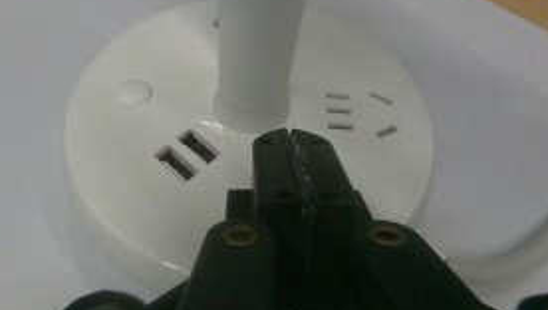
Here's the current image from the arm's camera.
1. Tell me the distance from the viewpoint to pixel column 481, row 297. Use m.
~0.139 m
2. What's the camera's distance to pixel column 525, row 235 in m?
~0.153 m
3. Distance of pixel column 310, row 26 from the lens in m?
~0.162 m
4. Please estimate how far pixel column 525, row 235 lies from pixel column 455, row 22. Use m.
~0.115 m
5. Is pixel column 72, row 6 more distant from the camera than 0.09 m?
yes
